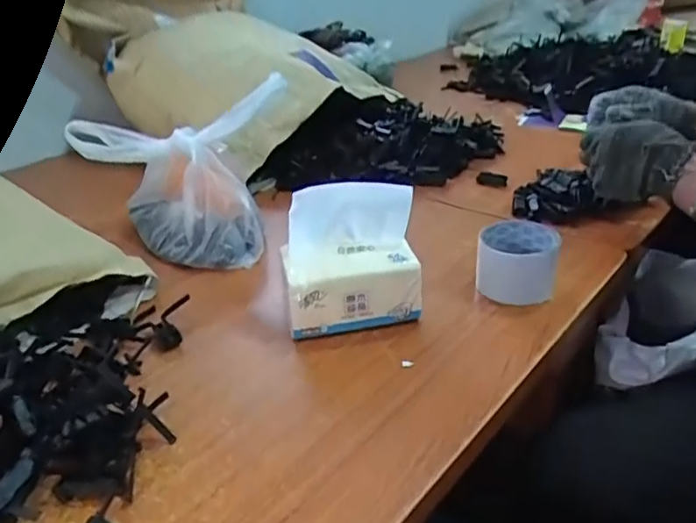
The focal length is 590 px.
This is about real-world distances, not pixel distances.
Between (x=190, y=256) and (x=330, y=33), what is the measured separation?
0.84 metres

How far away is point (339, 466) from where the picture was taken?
0.45 m

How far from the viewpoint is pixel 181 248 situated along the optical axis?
2.375ft

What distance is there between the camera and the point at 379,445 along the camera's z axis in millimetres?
469

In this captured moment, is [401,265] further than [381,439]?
Yes

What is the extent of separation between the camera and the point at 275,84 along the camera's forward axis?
73.2 cm

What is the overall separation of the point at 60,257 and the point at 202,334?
22.8 centimetres

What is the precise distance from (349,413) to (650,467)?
0.33 metres

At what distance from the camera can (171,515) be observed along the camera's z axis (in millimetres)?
415

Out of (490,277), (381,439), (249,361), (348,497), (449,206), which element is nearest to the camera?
(348,497)

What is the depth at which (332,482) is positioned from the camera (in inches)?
17.16

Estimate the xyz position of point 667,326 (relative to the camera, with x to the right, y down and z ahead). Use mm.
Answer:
(464, 95, 852)

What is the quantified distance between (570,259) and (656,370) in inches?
7.26

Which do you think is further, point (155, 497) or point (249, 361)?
point (249, 361)

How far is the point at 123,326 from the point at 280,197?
1.165 ft

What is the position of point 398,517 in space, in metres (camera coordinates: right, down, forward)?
(0.034, 0.175, 0.402)

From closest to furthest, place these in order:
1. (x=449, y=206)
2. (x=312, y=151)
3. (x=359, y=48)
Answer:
(x=449, y=206) < (x=312, y=151) < (x=359, y=48)

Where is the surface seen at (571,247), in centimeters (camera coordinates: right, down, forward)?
(26.4, -1.7, 69.3)

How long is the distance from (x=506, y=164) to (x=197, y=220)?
1.808ft

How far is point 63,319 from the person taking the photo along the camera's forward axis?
60.1 centimetres

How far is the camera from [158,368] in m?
0.56

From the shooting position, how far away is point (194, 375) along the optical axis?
550 mm

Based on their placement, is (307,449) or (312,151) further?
(312,151)
